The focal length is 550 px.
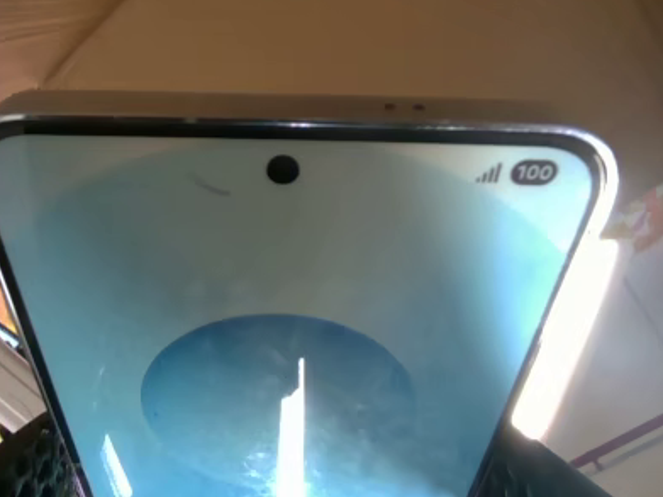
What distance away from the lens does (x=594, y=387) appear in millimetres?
2601

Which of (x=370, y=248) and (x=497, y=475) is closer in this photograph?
(x=370, y=248)

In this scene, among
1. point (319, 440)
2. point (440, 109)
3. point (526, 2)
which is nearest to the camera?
point (440, 109)

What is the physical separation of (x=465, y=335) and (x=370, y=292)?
15 millimetres

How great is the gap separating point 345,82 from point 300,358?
0.826 metres

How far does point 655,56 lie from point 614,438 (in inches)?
81.55

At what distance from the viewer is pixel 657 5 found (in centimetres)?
81.2

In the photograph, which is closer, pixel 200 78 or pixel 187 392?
pixel 187 392

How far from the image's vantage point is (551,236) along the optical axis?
6.7 cm

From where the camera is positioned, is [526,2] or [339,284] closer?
[339,284]

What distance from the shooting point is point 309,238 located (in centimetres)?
6.5

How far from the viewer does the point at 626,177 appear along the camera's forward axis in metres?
0.931

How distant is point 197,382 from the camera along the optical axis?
76 millimetres

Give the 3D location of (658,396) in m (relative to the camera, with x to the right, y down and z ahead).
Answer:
(1.415, 0.643, 2.524)

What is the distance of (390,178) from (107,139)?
0.031 metres

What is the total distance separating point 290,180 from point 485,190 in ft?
0.071

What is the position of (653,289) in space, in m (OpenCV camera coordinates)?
(1.474, 0.188, 2.672)

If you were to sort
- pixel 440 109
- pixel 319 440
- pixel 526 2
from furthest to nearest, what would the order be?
pixel 526 2, pixel 319 440, pixel 440 109

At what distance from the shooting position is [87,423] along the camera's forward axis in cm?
7.9

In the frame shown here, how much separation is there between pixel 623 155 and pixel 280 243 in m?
0.981

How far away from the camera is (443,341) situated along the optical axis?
2.94 inches

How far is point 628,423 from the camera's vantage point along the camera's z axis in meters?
2.506

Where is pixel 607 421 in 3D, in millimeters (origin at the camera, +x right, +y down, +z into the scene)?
(1205, 760, 2529)
